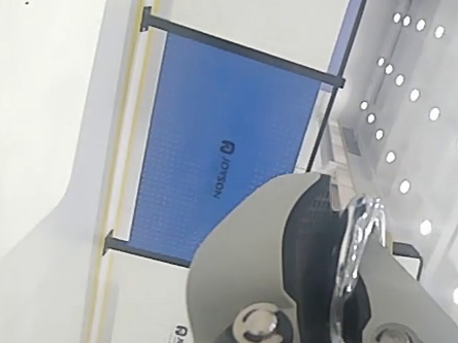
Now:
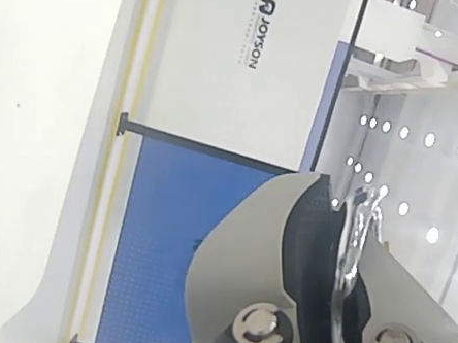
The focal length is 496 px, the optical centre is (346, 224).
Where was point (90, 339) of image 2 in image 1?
[124, 235]
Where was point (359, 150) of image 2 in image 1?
[391, 50]
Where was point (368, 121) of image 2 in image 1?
[402, 18]
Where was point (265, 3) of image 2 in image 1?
out of view
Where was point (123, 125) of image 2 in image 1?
[146, 19]
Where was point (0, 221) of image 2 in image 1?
[22, 125]
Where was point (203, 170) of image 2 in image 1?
[229, 69]
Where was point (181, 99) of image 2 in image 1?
out of view
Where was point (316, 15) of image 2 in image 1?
out of view
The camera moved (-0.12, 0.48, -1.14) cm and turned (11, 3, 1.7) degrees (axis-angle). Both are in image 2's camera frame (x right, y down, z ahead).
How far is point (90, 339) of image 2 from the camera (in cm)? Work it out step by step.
Match in image 1: (124, 235)
Lens distortion: too large to triangulate
Estimated depth ~ 324.6 cm
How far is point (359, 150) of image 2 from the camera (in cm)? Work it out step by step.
Match in image 1: (391, 50)
Lens distortion: small
Corrected for the turn = (391, 50) rotated by (-11, -3, -1.7) degrees = (360, 151)
Disparity in x = 360 - 359 = 1 px, too small to triangulate
Estimated depth ~ 951.3 cm
